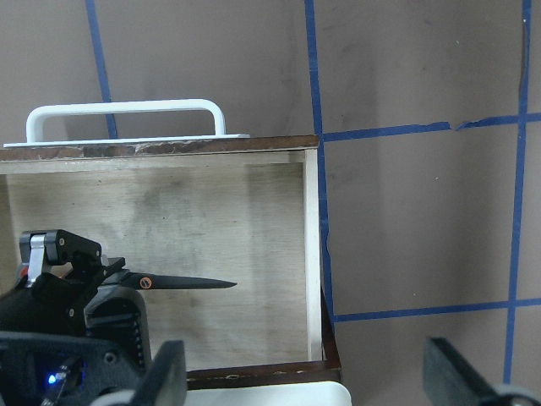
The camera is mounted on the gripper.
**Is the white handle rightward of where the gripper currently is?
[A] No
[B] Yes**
[A]

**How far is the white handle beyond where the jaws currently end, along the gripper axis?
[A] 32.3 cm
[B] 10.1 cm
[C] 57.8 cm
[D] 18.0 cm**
[D]

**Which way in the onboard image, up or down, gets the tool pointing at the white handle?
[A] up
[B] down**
[A]

